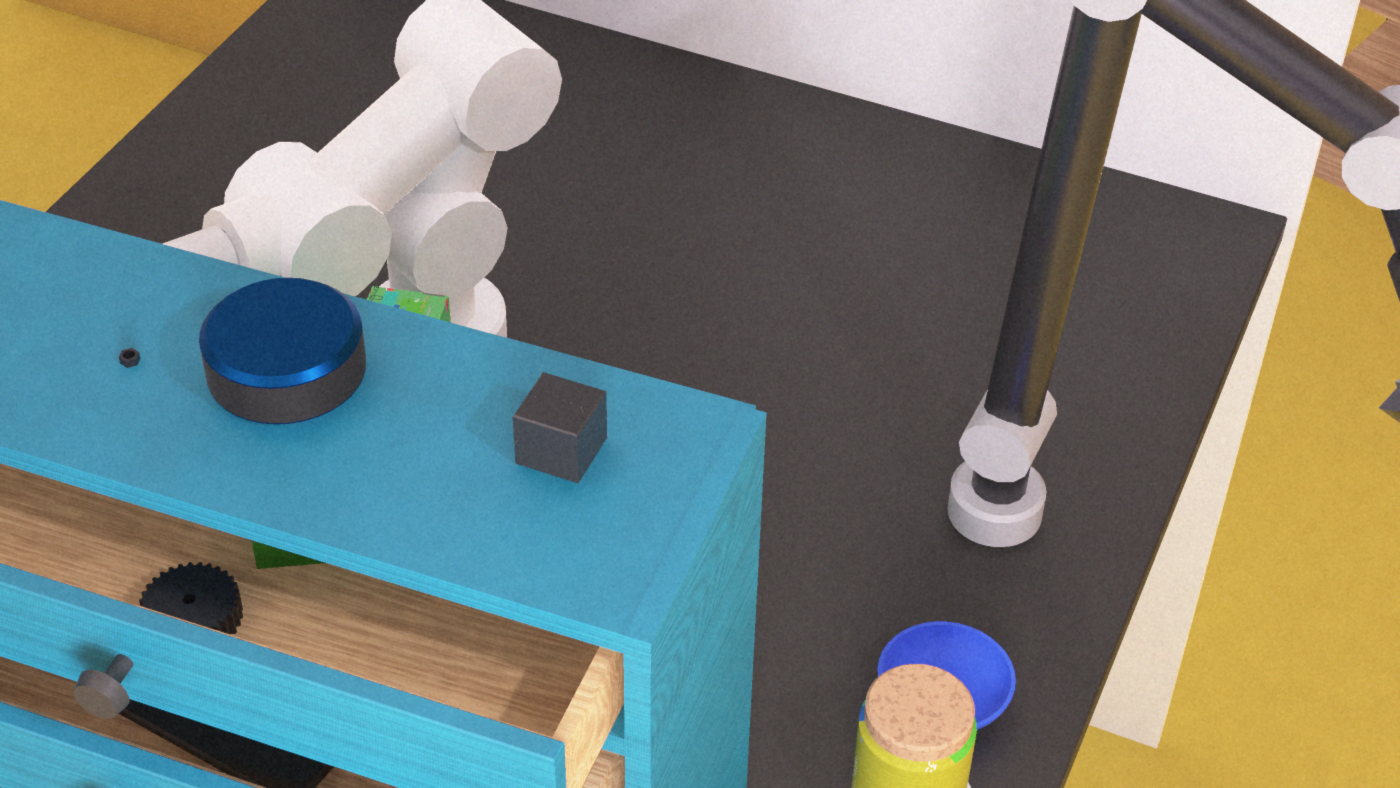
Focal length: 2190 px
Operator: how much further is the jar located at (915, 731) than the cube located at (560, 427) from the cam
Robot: 29 centimeters.
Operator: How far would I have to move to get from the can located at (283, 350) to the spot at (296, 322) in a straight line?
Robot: 2 centimeters.
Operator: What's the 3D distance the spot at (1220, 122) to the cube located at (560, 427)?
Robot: 101 centimeters.
